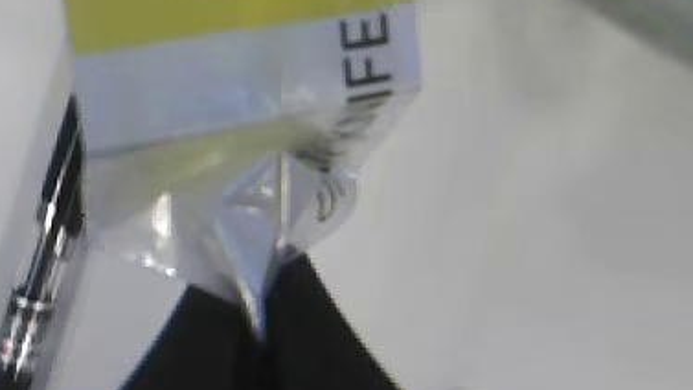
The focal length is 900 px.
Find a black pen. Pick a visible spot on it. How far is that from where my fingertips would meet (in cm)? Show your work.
Where the fingertips would meet: at (247, 276), depth ≈ 12.1 cm
Black pen: at (8, 374), depth ≈ 21.9 cm
Forward = object depth − fingertip depth = 21.9 − 12.1 = 9.8 cm
Right of the fingertips ≈ -5.9 cm
Down from the fingertips ≈ 4.4 cm
Distance = √(forward² + right² + down²) = √(9.8² + (-5.9)² + 4.4²) = 12.3 cm
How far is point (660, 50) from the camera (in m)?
0.222
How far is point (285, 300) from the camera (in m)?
0.099
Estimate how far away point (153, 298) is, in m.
0.228
